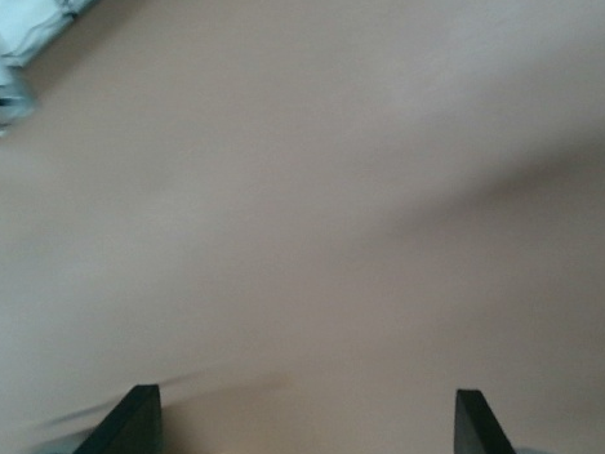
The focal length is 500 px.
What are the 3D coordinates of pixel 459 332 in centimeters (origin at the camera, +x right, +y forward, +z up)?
(15.4, 47.9, -10.3)

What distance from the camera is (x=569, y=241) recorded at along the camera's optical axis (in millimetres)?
411

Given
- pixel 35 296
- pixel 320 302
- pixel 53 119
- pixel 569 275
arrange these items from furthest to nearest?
pixel 35 296
pixel 53 119
pixel 320 302
pixel 569 275

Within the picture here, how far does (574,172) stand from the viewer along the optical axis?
1.290ft

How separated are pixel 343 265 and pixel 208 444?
1.113 ft

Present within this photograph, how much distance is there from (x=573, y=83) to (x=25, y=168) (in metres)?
0.621

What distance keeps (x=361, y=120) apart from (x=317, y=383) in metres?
0.300

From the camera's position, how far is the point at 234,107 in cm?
50.2

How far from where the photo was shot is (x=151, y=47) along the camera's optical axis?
20.38 inches

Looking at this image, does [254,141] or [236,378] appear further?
[236,378]

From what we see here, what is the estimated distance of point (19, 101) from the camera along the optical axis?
59.3 centimetres

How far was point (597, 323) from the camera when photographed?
422mm

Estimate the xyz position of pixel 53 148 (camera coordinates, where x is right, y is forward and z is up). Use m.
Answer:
(-0.295, 0.617, 0.093)

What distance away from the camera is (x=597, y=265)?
0.408 meters

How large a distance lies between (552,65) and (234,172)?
0.315 metres

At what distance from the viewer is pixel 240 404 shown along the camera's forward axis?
2.052 ft

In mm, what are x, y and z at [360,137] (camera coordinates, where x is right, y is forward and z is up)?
(54, 459, 83)

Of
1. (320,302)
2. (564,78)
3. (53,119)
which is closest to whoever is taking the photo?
(564,78)

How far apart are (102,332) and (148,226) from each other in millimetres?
186

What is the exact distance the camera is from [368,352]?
0.529m

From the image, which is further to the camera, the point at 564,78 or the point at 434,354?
the point at 434,354

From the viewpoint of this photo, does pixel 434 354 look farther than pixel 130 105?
No

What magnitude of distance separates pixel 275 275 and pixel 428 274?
6.55 inches
